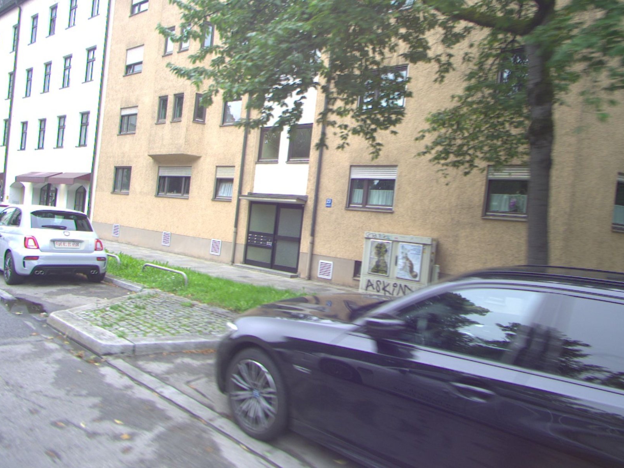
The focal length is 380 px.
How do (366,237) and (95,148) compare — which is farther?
(95,148)

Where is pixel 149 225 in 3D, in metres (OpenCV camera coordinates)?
(-7.21, -0.34, 17.64)

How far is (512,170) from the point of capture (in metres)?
8.97

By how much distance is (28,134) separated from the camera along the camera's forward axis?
2625 centimetres

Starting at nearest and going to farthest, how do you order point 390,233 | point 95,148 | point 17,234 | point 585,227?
point 17,234
point 585,227
point 390,233
point 95,148

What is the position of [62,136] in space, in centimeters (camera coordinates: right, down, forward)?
(-1482, -558, 2411)

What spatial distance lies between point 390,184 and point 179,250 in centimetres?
901

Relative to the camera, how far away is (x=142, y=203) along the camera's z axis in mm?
18018

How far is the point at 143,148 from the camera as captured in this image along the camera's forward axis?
59.8 feet

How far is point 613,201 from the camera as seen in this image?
828cm

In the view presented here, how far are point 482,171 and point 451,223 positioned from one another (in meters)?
1.43

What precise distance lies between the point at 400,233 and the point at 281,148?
5.56 meters

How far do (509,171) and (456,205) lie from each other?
1439mm

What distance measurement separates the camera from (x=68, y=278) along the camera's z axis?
8646 millimetres

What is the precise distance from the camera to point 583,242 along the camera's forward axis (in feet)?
27.0

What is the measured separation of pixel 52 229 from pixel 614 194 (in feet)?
39.0

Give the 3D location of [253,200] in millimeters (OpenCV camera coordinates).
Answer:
(-2068, -1157, 13950)

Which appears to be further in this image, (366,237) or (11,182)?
(11,182)

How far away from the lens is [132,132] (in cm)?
1904

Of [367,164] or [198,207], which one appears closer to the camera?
[367,164]

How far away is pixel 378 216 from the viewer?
1095cm

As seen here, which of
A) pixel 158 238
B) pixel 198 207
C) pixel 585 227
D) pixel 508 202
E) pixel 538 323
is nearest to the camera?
pixel 538 323

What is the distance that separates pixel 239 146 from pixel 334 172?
4.42 m
